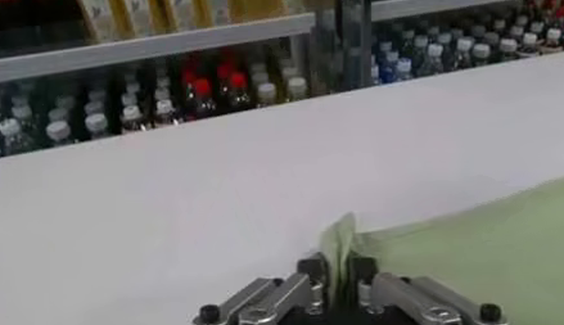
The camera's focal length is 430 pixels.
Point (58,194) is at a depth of 0.31 m.
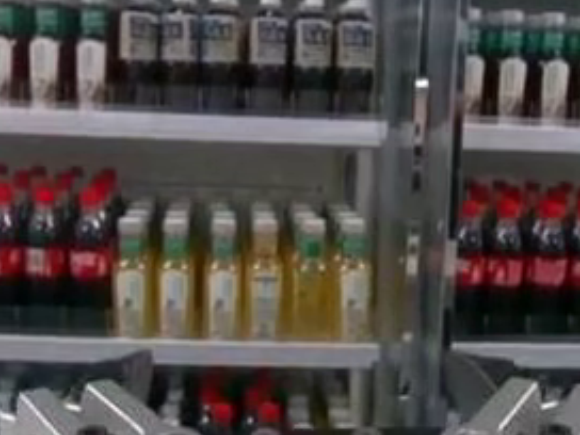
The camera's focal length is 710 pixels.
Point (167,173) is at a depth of 1.44 m.
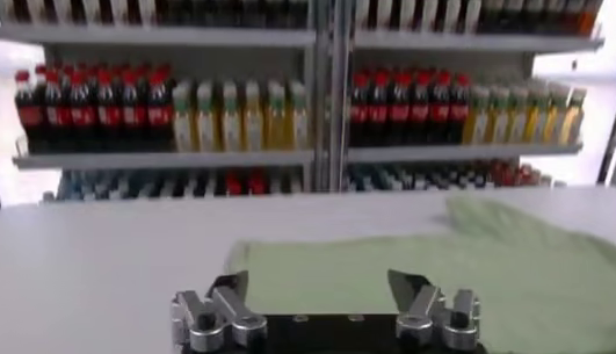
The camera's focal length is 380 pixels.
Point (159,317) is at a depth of 0.40 m.
